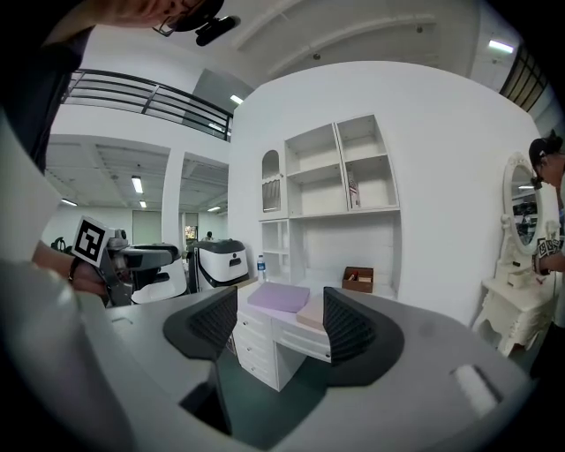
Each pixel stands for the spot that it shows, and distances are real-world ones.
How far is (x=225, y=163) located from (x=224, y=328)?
2458mm

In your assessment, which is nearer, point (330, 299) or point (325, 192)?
point (330, 299)

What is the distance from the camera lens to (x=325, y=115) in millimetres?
1036

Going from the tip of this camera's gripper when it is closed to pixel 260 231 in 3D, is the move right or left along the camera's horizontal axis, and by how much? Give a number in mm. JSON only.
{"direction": "left", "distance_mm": 171}

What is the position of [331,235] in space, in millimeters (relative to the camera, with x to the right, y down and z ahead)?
(399, 99, 1038)

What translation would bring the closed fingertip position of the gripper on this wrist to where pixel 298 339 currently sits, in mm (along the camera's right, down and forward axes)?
(81, 466, 374)

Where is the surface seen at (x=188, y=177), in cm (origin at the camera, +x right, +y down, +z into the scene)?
(-200.4, -98.7, 242.9)

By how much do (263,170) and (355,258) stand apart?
3.358 feet

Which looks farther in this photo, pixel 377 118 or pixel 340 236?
pixel 340 236

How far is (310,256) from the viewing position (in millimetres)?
1146

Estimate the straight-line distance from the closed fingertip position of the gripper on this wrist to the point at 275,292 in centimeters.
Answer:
75.5

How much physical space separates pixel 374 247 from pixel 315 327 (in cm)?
69.7

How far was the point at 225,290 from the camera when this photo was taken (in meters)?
0.083

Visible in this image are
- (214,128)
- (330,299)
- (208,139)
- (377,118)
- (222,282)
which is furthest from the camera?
(214,128)

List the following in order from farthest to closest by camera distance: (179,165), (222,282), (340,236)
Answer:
(179,165) → (222,282) → (340,236)

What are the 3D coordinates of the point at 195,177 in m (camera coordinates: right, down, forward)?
(-2.031, -1.061, 2.720)

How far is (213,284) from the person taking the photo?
116.5 cm

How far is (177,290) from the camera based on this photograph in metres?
0.879

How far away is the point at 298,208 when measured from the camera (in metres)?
1.086

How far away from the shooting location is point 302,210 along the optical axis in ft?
3.730

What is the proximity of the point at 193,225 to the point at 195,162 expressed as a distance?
3083 millimetres

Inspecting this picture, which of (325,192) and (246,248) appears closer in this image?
(325,192)

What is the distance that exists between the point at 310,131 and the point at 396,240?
3.101ft

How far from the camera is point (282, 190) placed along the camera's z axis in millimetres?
970

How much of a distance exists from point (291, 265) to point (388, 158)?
92.3 cm

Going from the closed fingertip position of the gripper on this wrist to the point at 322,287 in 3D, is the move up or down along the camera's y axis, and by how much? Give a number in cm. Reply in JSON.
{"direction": "down", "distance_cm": 40.6}

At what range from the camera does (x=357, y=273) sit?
0.799 m
